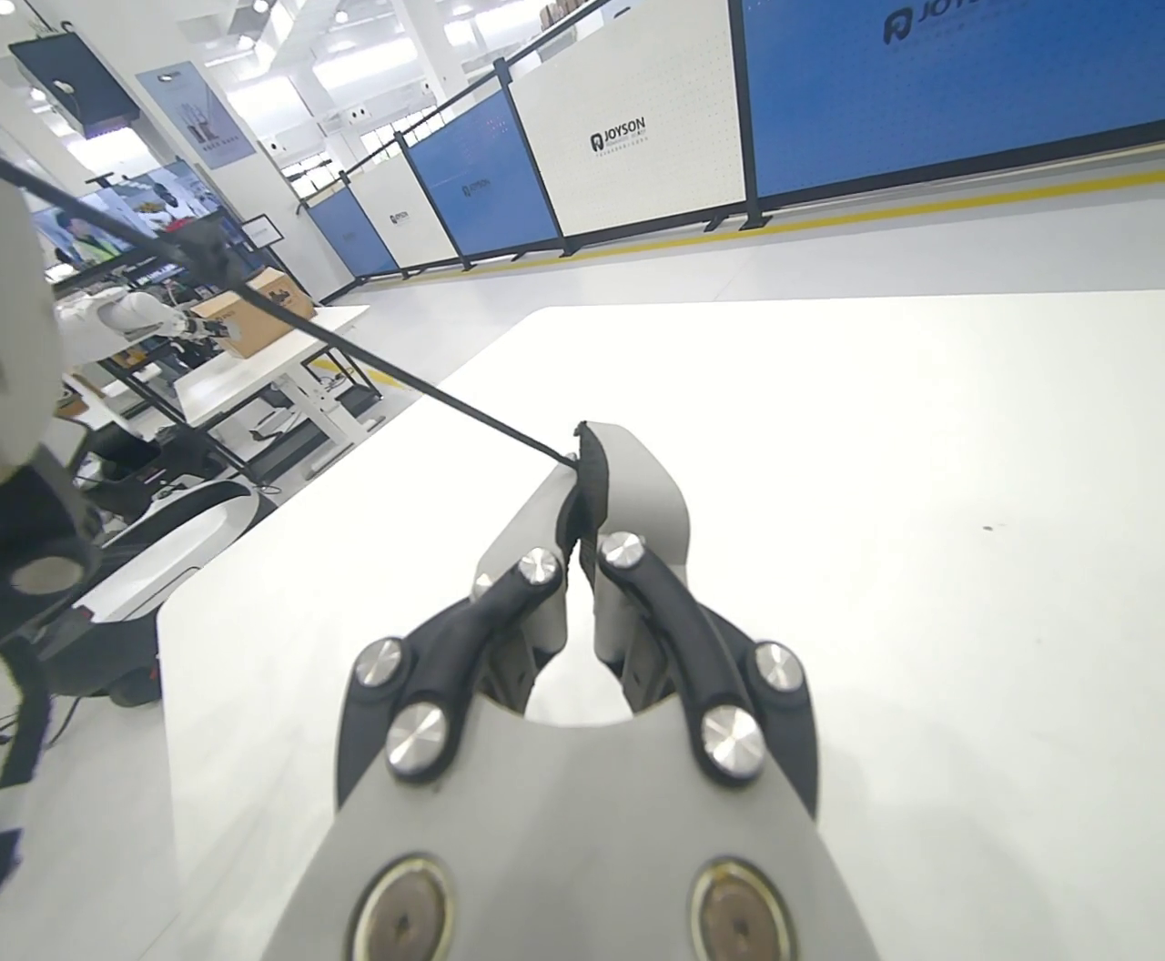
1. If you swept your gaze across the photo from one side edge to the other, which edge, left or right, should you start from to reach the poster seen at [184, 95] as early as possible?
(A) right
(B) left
B
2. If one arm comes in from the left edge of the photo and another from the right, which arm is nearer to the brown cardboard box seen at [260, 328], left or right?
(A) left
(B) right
A
